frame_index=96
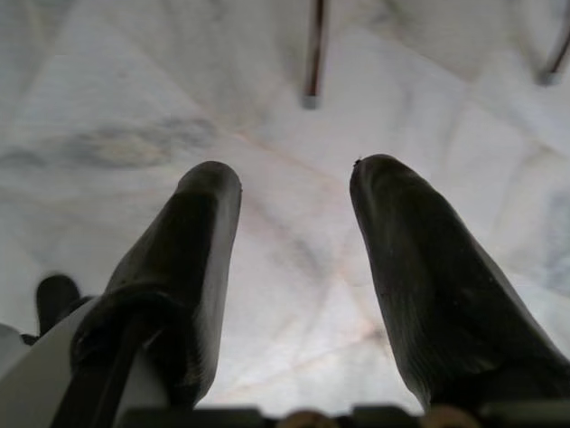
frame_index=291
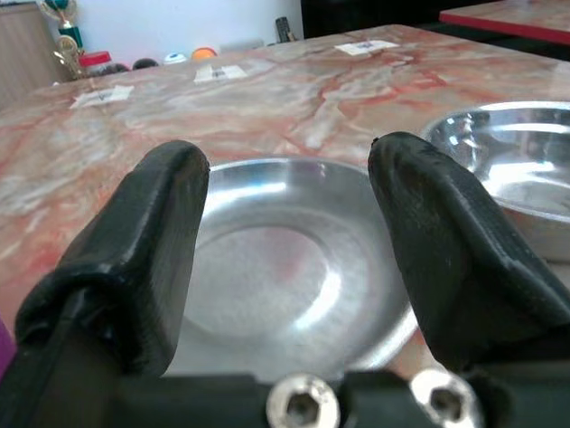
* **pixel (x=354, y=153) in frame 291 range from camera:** 12.5 in
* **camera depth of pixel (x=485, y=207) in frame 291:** 2.4 in
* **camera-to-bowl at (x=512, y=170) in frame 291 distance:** 9.1 in
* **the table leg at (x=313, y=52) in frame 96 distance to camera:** 21.9 in
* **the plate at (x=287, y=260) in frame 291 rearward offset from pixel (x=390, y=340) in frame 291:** 2.7 in
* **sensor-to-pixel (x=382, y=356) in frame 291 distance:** 5.3 in
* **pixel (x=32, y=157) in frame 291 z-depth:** 16.3 in
